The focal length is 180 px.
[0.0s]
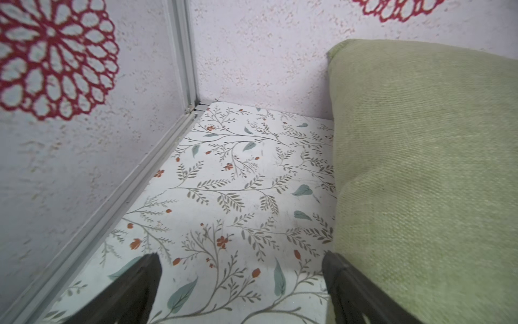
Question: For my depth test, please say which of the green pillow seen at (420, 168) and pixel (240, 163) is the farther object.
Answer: pixel (240, 163)

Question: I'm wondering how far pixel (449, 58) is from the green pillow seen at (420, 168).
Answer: about 0.15m

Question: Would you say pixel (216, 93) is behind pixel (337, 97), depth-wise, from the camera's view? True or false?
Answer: true

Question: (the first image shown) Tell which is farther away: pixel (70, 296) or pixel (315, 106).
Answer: pixel (315, 106)

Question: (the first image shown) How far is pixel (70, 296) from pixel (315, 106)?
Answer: about 0.47m

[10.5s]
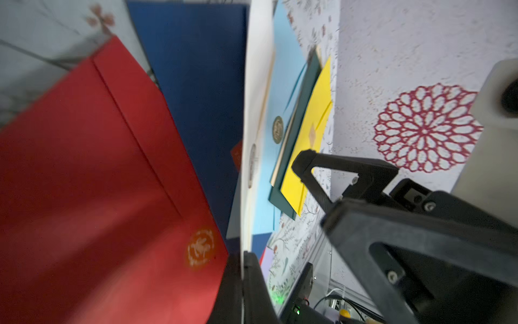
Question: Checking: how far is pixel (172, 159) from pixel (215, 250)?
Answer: about 0.07m

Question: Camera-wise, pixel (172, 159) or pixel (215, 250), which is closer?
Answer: pixel (172, 159)

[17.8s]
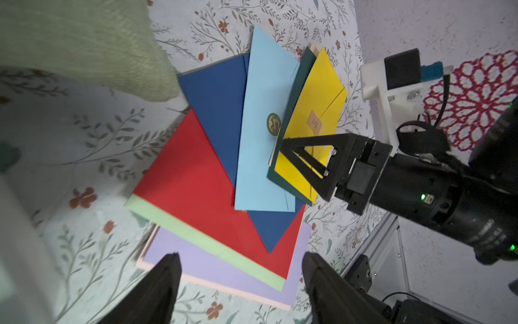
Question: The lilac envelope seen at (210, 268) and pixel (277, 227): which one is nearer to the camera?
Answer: the lilac envelope seen at (210, 268)

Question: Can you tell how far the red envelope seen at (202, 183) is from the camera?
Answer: about 0.19m

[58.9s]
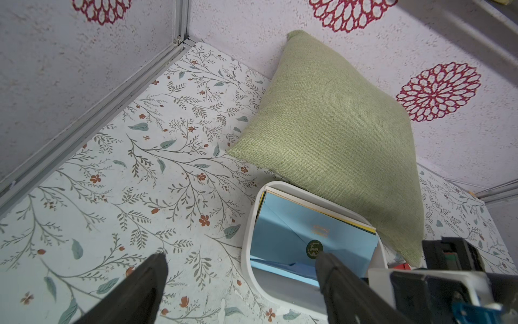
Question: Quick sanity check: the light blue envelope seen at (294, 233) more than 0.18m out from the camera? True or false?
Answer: true

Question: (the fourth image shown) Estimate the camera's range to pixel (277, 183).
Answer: about 0.31m

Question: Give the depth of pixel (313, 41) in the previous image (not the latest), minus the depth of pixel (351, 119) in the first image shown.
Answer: 0.09m

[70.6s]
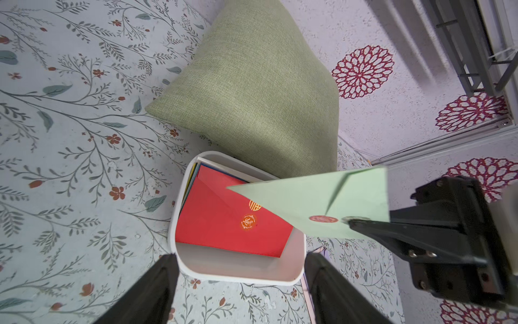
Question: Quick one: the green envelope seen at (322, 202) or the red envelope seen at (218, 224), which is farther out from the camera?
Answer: the red envelope

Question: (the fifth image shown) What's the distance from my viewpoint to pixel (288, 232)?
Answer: about 0.33m

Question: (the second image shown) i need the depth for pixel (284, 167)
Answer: about 0.21m

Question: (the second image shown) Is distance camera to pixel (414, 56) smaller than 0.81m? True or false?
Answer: true

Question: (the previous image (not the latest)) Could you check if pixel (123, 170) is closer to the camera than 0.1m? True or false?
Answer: false

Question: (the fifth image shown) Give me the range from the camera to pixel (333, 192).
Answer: about 0.14m

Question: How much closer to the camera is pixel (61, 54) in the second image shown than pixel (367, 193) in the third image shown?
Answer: 0.10m

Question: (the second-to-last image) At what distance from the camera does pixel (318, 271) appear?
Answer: about 0.09m

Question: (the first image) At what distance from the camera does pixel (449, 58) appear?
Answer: about 0.19m

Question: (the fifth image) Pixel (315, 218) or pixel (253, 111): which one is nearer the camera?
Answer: pixel (315, 218)

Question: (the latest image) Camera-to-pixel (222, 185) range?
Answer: about 0.26m

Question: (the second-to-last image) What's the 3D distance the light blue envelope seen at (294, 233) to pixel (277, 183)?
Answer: about 0.08m

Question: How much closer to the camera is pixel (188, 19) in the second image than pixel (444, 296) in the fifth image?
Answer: 0.07m

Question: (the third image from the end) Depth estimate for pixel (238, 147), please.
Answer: about 0.21m

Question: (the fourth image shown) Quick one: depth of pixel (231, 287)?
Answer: about 0.27m

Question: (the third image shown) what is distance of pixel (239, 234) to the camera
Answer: about 0.21m

